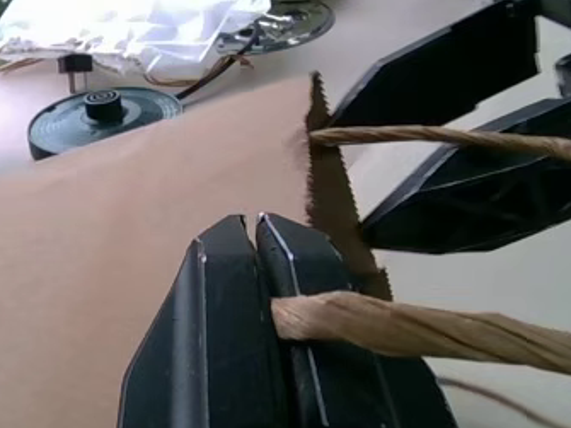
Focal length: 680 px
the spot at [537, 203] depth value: 0.145 m
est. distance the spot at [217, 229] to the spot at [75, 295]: 0.093 m
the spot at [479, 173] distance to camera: 0.140 m
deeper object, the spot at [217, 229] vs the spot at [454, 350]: The spot at [217, 229]
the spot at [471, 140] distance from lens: 0.145 m
